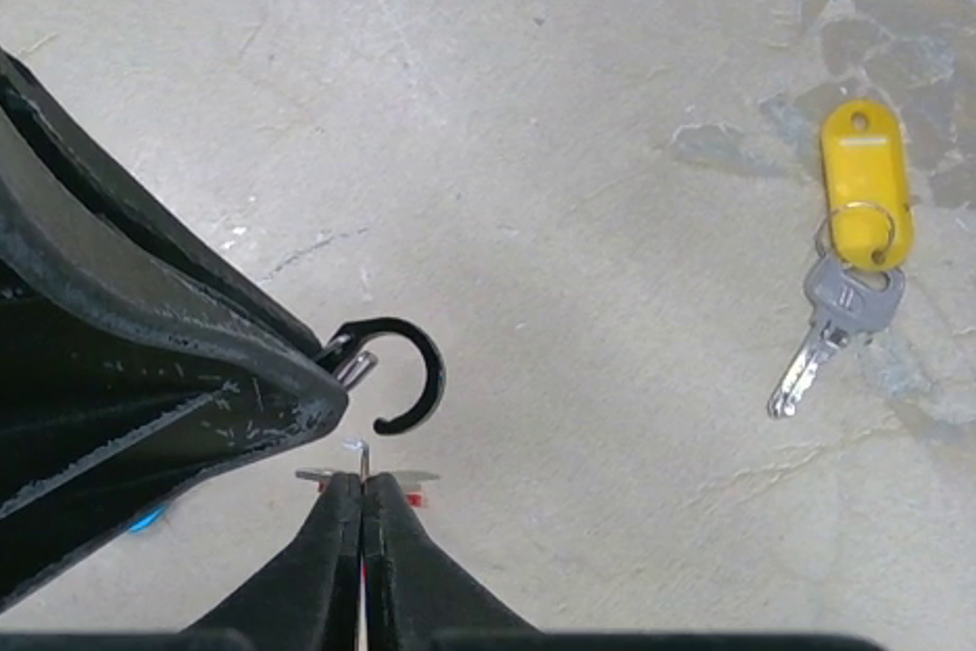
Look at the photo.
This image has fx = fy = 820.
Turned upside down by a half turn, would the image show the silver key at (851,307) in its right half?
Answer:
No
If you were aiming the camera, would you swing it right or left to put the yellow-tagged key at (862,132) dead centre?
Answer:
Right
